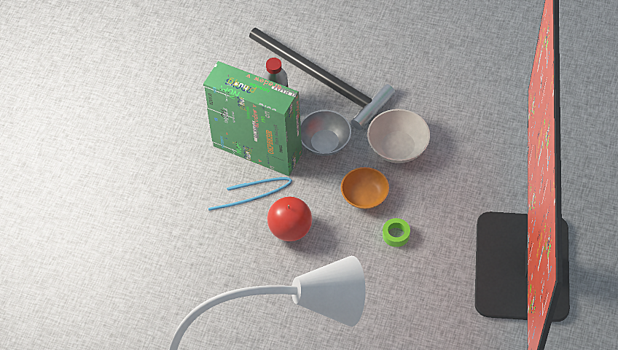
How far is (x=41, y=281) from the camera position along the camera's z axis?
8.143ft

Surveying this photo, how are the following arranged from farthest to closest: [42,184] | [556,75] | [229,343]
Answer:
[42,184] > [229,343] > [556,75]

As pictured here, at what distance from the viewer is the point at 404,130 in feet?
8.65

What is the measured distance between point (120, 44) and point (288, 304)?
2.305 ft

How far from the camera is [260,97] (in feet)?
8.01

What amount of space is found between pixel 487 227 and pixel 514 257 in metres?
0.08

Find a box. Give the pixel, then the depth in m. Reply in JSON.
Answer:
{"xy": [253, 117], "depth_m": 2.476}

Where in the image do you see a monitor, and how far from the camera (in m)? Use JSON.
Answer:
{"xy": [544, 214], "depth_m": 2.103}

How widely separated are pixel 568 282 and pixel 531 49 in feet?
1.79

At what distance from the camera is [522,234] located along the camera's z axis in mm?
2498

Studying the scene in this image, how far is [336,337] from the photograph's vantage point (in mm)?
2404

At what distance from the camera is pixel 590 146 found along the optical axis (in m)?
2.61

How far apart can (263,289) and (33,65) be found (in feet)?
3.26

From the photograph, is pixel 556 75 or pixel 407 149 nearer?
pixel 556 75

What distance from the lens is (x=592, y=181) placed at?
2.57 metres

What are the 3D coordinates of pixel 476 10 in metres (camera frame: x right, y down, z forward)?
(0.350, -0.344, 2.803)

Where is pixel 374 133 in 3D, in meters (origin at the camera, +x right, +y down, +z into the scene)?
(0.129, -0.082, 2.619)

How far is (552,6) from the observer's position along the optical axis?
2164 mm

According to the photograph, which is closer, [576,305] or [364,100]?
[576,305]
